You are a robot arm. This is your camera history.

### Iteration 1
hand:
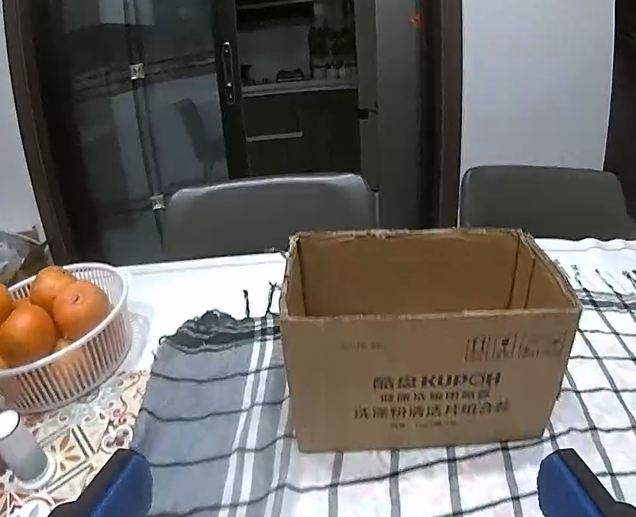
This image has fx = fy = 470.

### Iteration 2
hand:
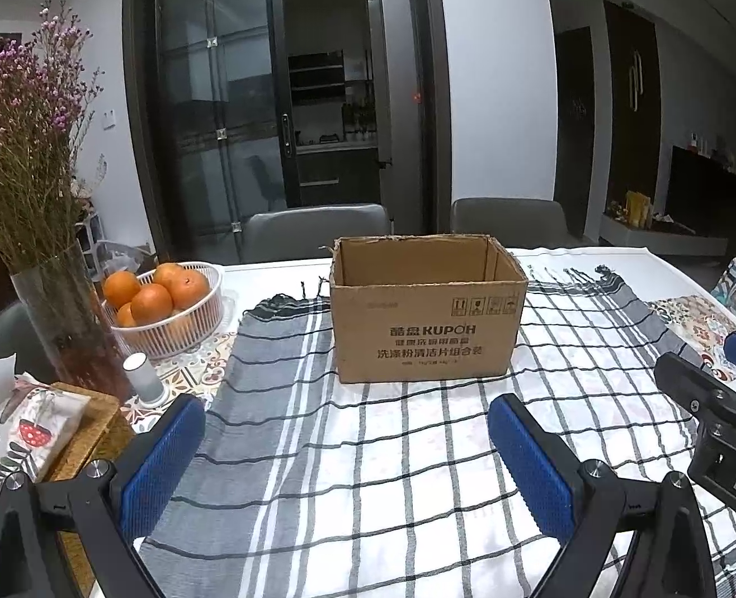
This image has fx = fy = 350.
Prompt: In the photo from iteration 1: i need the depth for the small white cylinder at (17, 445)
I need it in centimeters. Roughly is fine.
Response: About 35 cm.

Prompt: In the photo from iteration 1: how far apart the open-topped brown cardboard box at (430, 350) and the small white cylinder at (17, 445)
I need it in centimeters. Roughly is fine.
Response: 38 cm

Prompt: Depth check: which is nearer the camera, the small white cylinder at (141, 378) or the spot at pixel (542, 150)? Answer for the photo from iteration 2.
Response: The small white cylinder at (141, 378) is closer to the camera.

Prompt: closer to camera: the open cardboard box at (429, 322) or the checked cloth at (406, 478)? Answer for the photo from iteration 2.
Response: Should be the checked cloth.

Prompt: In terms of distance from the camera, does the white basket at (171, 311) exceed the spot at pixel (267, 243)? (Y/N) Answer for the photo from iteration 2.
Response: N

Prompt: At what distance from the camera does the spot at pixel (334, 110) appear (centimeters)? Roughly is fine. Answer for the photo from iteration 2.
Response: It's about 328 cm away.

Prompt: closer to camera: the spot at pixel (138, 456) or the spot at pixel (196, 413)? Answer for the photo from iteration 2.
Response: Closer: the spot at pixel (138, 456)

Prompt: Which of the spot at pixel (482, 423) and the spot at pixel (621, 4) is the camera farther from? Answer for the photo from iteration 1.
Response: The spot at pixel (621, 4) is deeper.

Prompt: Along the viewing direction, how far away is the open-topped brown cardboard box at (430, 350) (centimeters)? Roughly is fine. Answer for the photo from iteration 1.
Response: 33 cm, roughly.

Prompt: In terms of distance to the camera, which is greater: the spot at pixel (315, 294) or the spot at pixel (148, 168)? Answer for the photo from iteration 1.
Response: That would be the spot at pixel (148, 168).

